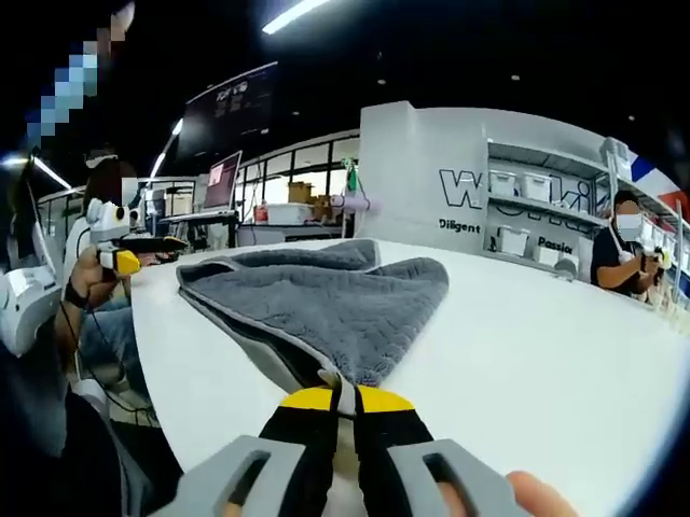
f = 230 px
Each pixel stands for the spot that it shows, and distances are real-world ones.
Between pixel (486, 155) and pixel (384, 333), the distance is 250 cm.
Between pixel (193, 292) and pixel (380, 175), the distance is 313 cm.
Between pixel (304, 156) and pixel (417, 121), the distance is 256 cm.
